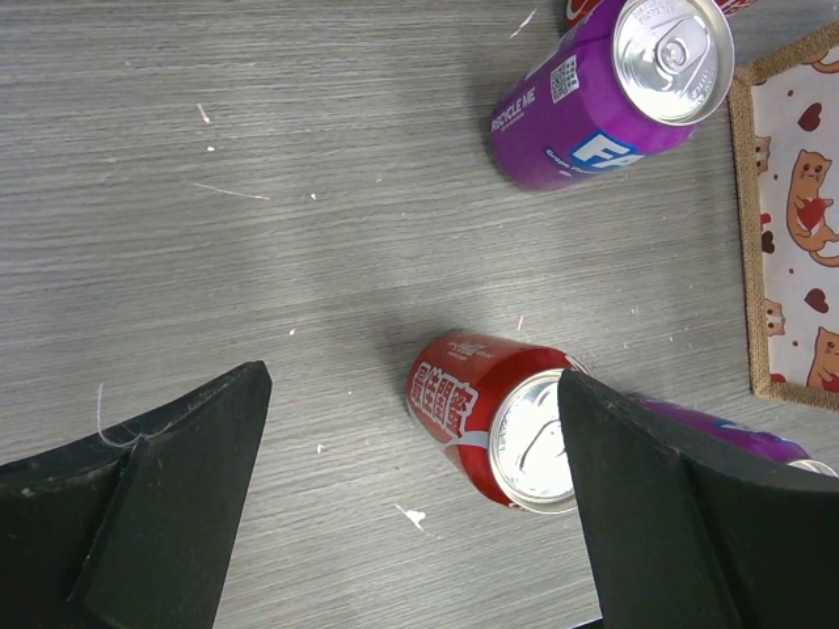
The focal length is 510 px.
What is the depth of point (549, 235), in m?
0.305
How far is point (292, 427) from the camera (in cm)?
27.5
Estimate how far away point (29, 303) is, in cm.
24.3
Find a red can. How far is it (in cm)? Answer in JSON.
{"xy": [481, 392], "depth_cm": 18.9}
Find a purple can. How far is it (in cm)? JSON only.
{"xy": [624, 88], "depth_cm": 18.6}
